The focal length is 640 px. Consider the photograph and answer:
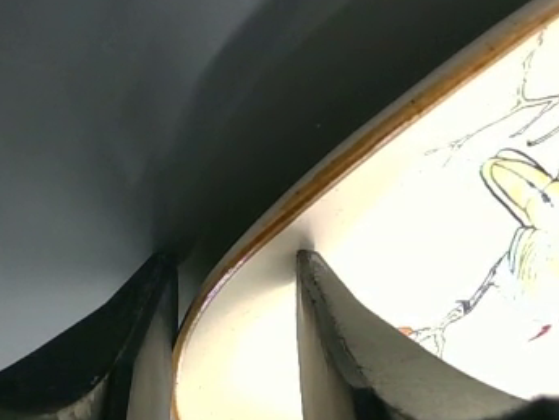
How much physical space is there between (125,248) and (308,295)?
4.7 cm

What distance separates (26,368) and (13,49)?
4.9 cm

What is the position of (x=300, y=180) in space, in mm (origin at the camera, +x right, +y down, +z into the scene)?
(4, -6, 134)

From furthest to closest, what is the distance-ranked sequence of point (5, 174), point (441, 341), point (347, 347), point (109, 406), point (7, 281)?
1. point (441, 341)
2. point (7, 281)
3. point (5, 174)
4. point (347, 347)
5. point (109, 406)

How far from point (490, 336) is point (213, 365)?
0.320 feet

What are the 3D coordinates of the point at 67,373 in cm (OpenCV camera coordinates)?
(-2.6, 2.0, 7.7)

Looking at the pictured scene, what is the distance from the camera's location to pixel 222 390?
167mm

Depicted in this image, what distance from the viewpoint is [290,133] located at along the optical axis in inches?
5.22

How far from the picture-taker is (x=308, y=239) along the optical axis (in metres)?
0.142

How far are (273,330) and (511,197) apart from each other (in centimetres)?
6.8

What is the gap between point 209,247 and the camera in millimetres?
150

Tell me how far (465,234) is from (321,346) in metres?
0.089

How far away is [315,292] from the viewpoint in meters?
0.115

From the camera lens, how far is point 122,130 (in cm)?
11.5

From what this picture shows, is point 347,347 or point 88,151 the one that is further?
point 88,151

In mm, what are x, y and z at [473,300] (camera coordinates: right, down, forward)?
(57, 27, 192)

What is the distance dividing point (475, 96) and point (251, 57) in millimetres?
46

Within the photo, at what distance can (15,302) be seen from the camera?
0.139m

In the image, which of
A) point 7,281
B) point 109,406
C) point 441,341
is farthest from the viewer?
point 441,341

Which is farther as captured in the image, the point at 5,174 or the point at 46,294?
the point at 46,294

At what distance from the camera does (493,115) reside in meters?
0.134

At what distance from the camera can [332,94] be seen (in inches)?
5.09

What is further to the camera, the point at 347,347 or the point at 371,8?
the point at 371,8
